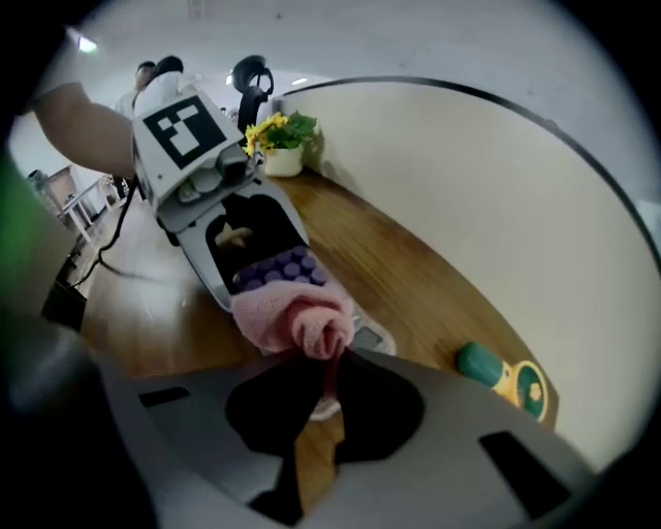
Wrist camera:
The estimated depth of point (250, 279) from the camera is 14.0 centimeters.
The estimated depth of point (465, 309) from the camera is 18.1 centimeters.
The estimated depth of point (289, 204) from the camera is 17.7 centimeters.
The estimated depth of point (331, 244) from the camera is 22.9 centimeters.
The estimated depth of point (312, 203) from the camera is 31.2 centimeters.
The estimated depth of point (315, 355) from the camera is 8.9 centimeters.
